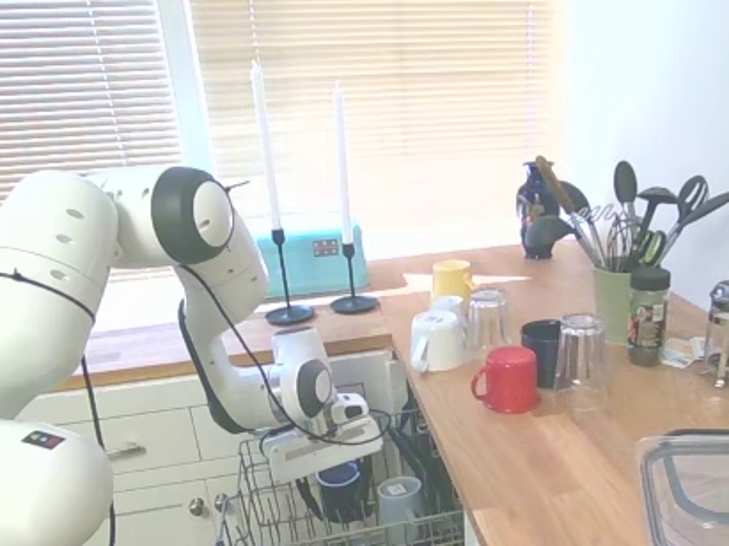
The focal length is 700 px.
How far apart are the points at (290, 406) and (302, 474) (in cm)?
20.4
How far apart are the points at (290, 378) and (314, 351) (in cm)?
9.8
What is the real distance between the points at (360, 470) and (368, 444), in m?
0.054
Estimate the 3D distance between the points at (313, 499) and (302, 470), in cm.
6.2
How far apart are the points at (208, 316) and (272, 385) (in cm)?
16.8
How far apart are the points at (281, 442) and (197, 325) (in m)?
0.305
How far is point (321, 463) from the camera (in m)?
1.201
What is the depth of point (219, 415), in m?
1.051
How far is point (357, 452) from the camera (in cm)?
121.9
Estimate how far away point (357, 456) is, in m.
1.228
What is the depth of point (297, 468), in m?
1.189
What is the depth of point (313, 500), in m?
1.221
